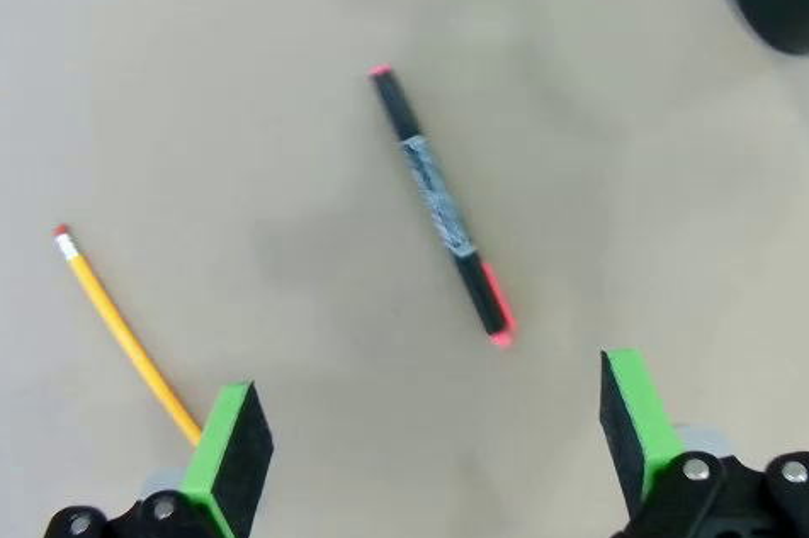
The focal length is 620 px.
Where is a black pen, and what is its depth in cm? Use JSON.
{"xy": [476, 272], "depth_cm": 27.2}
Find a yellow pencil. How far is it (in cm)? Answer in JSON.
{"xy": [80, 267], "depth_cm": 27.9}
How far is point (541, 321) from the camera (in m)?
0.285
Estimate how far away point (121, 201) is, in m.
0.277
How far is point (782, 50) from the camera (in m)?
0.254
